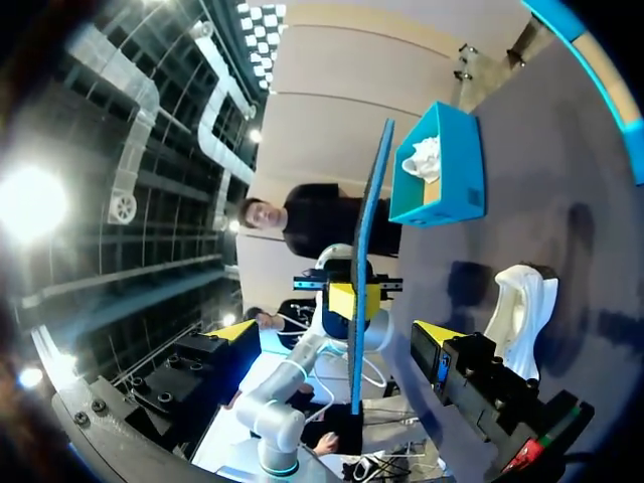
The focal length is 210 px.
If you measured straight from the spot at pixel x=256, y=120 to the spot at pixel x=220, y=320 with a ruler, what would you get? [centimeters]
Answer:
approx. 625.5 cm
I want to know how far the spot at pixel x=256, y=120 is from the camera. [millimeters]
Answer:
approx. 4867 mm
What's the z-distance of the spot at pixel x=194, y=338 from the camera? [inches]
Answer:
approx. 2.7 in
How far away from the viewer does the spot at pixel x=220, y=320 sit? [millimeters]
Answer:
approx. 5933 mm
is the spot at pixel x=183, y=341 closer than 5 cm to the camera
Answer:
no
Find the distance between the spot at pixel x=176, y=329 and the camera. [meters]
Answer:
approx. 4.052 m
